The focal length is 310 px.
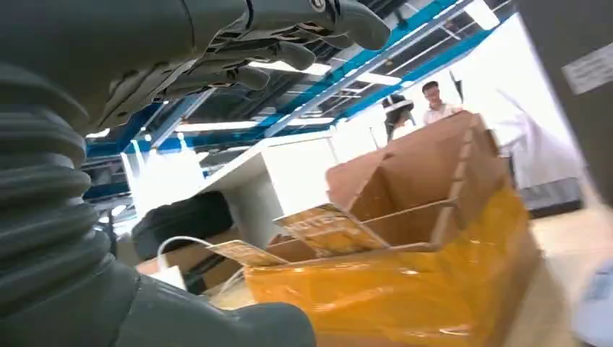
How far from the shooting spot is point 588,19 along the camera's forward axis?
0.238 metres

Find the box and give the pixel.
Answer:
(426,209)
